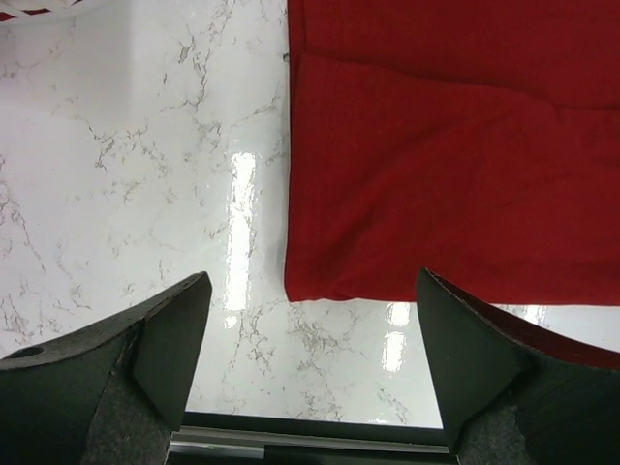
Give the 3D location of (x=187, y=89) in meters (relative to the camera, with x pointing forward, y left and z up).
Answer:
(0.264, 0.090, 0.101)

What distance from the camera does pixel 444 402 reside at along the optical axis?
118 mm

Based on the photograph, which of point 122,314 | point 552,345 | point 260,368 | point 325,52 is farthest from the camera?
point 260,368

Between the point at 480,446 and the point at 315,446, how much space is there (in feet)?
0.885

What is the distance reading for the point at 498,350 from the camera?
0.082m

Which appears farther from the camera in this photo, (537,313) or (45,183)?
(537,313)

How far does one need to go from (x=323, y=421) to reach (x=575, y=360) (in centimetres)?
29.1

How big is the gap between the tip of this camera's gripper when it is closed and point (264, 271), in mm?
147

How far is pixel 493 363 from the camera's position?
0.084 metres

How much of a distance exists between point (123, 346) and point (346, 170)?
21.1 centimetres

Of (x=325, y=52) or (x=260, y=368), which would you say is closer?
(x=325, y=52)

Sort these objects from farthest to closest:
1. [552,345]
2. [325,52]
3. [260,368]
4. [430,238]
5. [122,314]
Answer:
[260,368] → [430,238] → [325,52] → [122,314] → [552,345]

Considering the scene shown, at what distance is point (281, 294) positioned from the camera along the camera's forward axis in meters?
0.295

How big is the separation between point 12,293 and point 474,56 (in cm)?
38.3

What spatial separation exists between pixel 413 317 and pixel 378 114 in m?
0.157

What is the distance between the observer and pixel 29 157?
10.62 inches

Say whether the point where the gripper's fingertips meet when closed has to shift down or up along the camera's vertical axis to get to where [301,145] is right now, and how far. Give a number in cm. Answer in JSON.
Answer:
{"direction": "up", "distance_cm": 8.1}

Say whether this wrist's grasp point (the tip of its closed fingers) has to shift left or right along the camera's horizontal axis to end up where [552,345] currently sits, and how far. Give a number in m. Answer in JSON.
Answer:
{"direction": "right", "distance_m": 0.050}

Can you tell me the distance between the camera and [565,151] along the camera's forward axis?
0.272 metres

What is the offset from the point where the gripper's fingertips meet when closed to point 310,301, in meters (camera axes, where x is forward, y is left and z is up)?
(0.147, 0.002, -0.034)

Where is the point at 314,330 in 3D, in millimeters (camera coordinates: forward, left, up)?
(301, 1, -77)

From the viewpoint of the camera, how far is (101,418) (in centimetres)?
7.4

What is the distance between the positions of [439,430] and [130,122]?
0.348 m

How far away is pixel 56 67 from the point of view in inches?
10.19

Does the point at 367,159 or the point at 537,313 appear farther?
the point at 537,313

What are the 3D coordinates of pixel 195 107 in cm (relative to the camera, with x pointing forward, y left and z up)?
(26.6, 8.5, 9.0)

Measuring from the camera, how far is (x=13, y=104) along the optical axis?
10.34 inches
